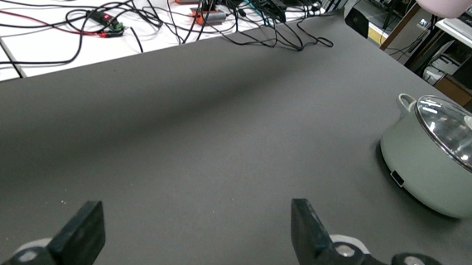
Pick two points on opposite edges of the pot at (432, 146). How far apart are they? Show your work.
True size: about 23.9 cm
Edge pixels: (430, 96), (430, 207)
Apparent size = 207 - 96 = 111 px
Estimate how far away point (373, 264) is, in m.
0.104
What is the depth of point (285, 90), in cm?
79.8
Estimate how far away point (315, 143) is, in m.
0.692
